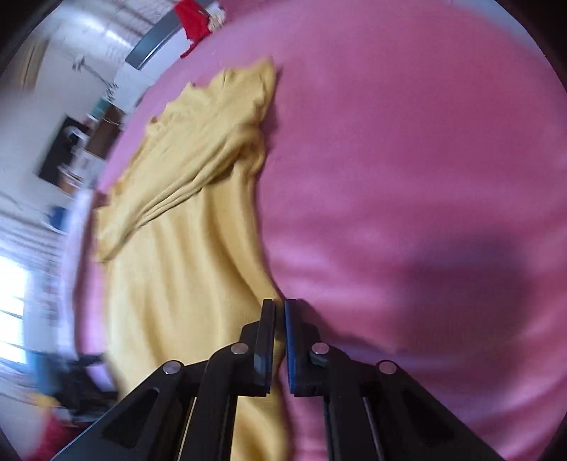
Measured from the camera, the spot at pixel (321, 83) is 6.0 inches away.
A straight line from the spot at pixel (303, 123) to the spot at pixel (301, 144) would be 0.9 inches long.
From the look of it, the spot at pixel (333, 199) is 4.6 inches from the camera.
The photo places the spot at pixel (292, 240) at a depth of 5.0 inches.
The distance from the camera to the spot at pixel (301, 144) is 5.6 inches.
